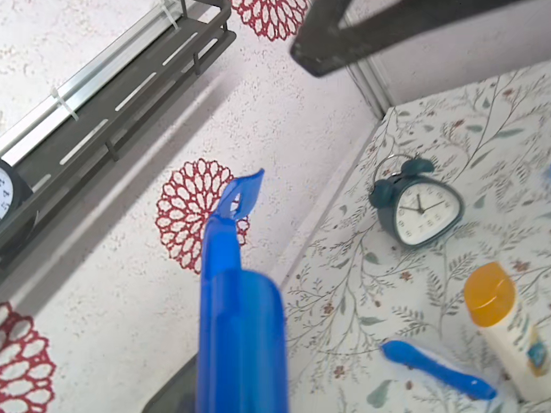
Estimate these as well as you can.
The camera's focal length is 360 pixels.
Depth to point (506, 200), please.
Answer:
0.480 metres
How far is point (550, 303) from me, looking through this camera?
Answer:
0.373 metres
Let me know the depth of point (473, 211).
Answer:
0.499 metres
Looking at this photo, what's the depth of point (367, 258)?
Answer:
0.546 metres
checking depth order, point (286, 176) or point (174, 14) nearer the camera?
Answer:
Point (174, 14)
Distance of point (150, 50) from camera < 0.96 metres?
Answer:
Yep
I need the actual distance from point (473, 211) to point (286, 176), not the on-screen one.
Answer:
0.288 metres
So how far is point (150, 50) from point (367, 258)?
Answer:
0.413 metres
